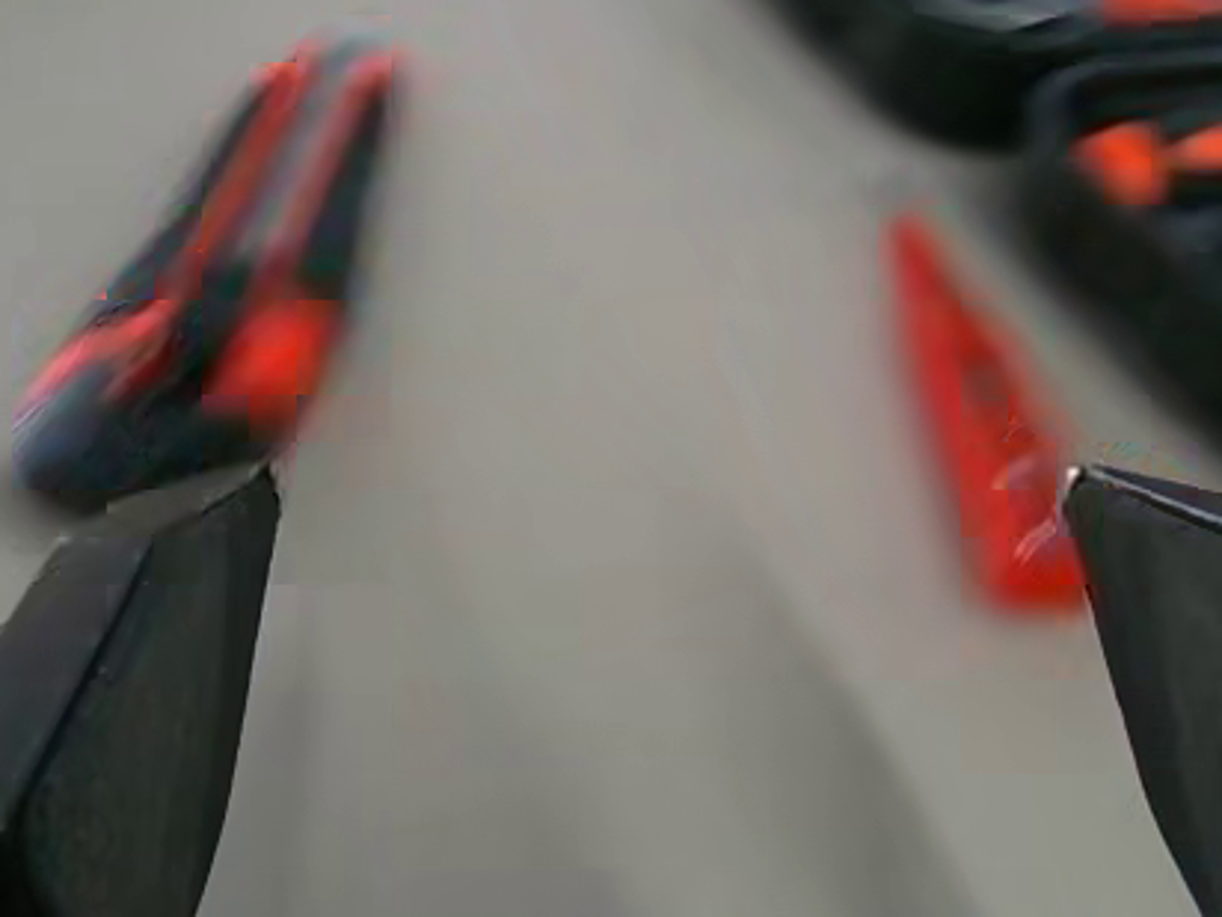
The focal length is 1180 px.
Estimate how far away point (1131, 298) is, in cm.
20.5
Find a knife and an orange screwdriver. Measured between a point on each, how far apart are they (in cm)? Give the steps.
Knife: at (212, 277), depth: about 18.5 cm
Orange screwdriver: at (974, 416), depth: about 18.0 cm
Gap in the image plane: about 12.1 cm
Depth gap = 18.5 - 18.0 = 0.5 cm
Total distance = sqrt(gap in the image plane^2 + depth gap^2) = sqrt(12.1^2 + 0.5^2) = 12.1 cm
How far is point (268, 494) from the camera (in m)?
0.10
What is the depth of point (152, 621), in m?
0.07
